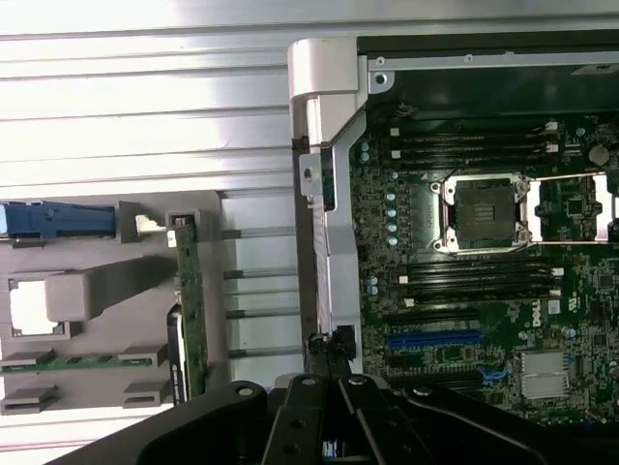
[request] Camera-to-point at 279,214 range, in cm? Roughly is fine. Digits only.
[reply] 38
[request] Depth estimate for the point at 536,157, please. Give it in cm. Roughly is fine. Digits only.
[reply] 36
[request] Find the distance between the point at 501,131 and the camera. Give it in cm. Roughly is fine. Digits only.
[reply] 36
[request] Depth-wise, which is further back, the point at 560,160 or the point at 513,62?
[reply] point at 560,160
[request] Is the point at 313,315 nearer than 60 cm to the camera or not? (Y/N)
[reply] Y
